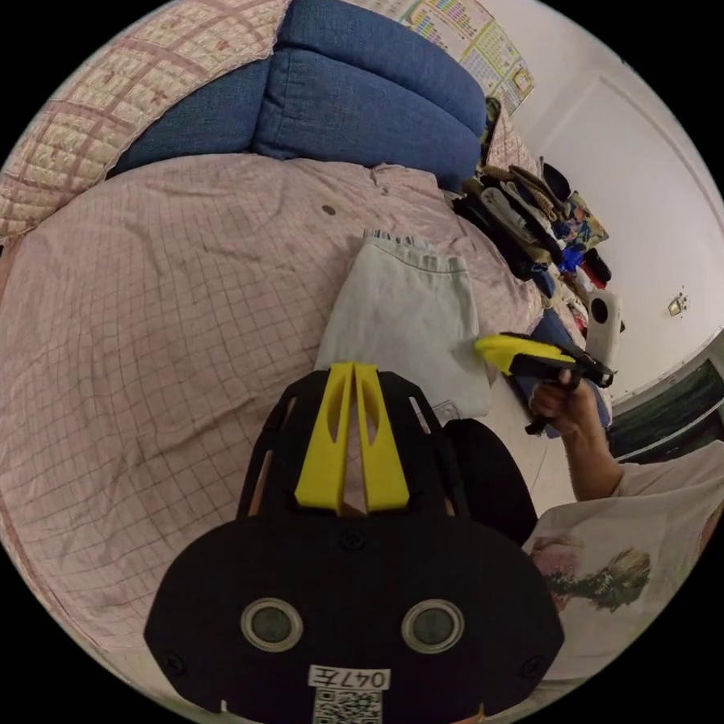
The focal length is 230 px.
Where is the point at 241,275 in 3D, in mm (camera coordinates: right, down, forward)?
(-373, -270, 618)

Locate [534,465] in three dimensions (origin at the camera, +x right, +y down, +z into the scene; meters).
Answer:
(3.246, 1.911, 3.237)

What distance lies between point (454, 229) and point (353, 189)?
889 mm

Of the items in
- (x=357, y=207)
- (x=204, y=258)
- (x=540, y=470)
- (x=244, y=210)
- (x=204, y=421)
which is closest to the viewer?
(x=204, y=421)

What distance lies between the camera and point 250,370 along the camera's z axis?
51.6 cm

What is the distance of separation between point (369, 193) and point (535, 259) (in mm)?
1568

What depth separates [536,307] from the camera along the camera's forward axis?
2041mm

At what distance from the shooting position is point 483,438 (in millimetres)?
712

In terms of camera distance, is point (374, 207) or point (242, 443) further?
point (374, 207)

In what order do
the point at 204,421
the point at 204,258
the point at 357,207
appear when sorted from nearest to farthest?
the point at 204,421 → the point at 204,258 → the point at 357,207

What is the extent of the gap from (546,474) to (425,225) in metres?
4.952

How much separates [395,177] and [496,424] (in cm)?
351.7

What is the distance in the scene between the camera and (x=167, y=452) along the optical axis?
0.355 metres

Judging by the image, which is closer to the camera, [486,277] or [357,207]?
[357,207]

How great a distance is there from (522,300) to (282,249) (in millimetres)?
1804

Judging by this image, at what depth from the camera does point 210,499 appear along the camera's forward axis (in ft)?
1.169

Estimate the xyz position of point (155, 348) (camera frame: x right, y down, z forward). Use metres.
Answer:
(-0.519, -0.037, 0.427)

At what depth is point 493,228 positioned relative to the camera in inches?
68.07

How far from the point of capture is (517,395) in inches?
146.34

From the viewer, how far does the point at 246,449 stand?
435mm

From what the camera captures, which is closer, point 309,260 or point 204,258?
point 204,258

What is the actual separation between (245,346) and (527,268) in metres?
2.327

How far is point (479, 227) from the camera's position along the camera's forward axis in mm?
1811
